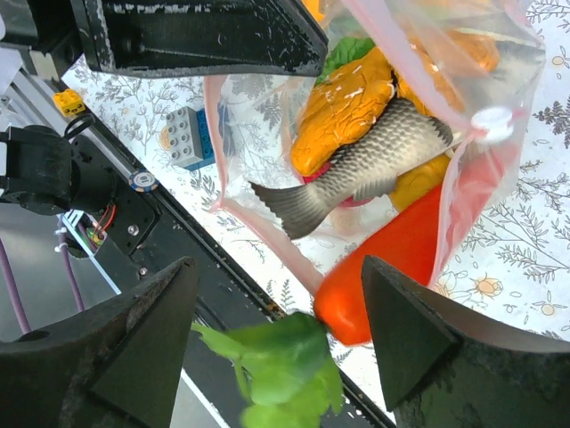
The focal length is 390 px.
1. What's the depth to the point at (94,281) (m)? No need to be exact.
0.52 metres
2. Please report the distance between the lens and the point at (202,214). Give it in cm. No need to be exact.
47 centimetres
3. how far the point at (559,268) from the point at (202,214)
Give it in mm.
363 millimetres
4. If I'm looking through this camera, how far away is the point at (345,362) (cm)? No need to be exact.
38 centimetres
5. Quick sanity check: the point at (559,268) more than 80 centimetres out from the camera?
No
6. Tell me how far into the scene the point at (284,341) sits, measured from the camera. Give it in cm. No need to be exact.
19 centimetres
